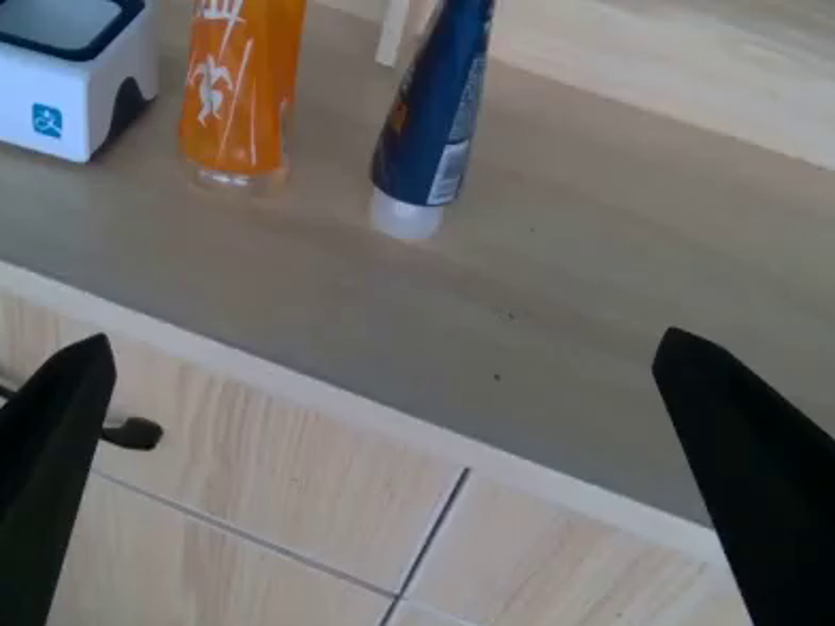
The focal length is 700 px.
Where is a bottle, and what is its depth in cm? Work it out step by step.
Position in the image: (248, 92)
Endpoints: (186, 85), (292, 97)
Span in the image = √((292 - 186)² + (97 - 85)²) = 107 px
True span ≈ 6.0 cm
Depth = focal length · true span / span in the image = 700 · 6.0 / 107 = 39.3 cm
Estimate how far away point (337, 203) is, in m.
0.449
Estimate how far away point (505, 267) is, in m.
0.436
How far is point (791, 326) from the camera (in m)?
0.452
